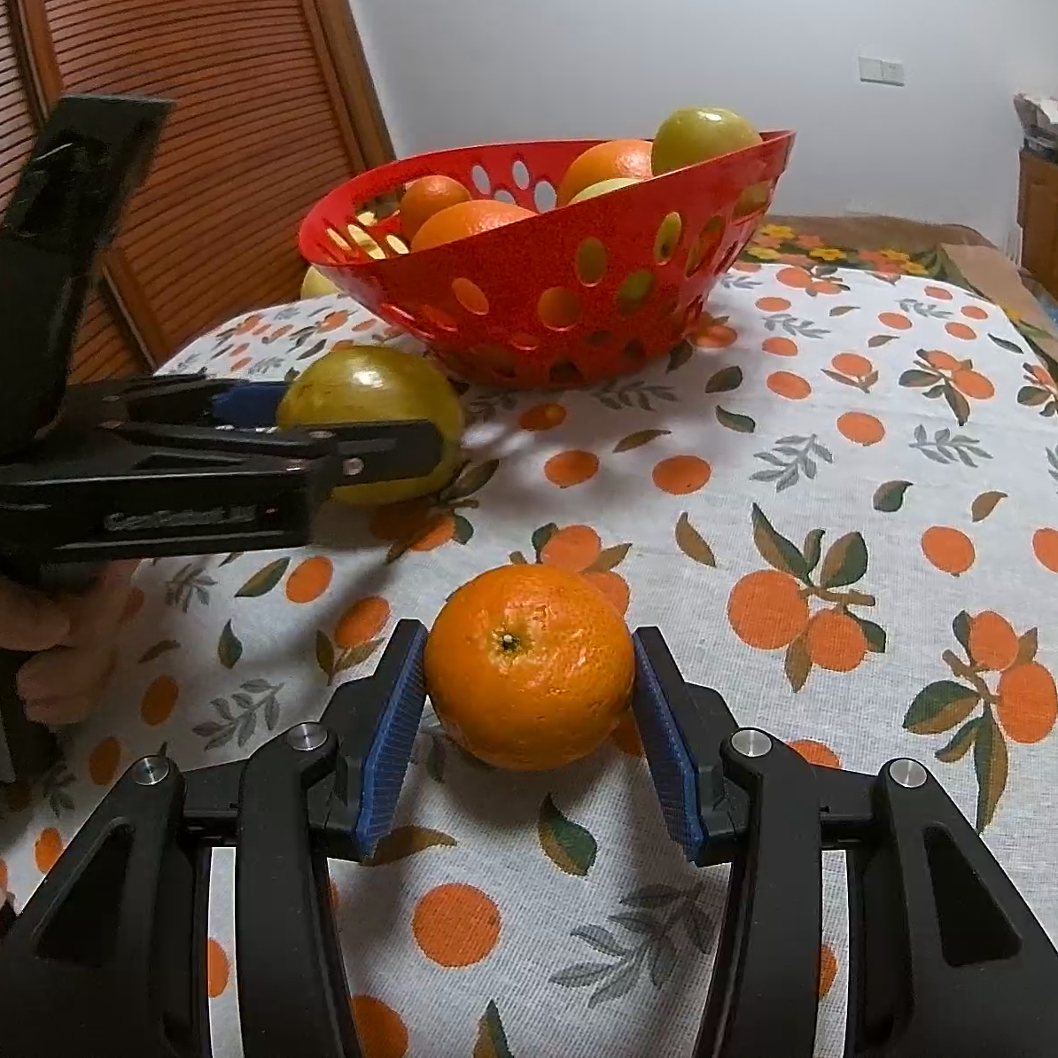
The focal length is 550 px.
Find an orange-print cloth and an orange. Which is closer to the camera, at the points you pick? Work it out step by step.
Orange-print cloth: at (863, 540), depth ≈ 15.2 cm
Orange: at (529, 659), depth ≈ 9.9 cm
Depths: 9.9 < 15.2
Answer: orange
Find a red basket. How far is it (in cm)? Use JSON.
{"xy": [583, 291], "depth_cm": 17.4}
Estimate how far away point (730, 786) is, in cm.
7.0
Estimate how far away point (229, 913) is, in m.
0.099
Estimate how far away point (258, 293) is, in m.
0.930
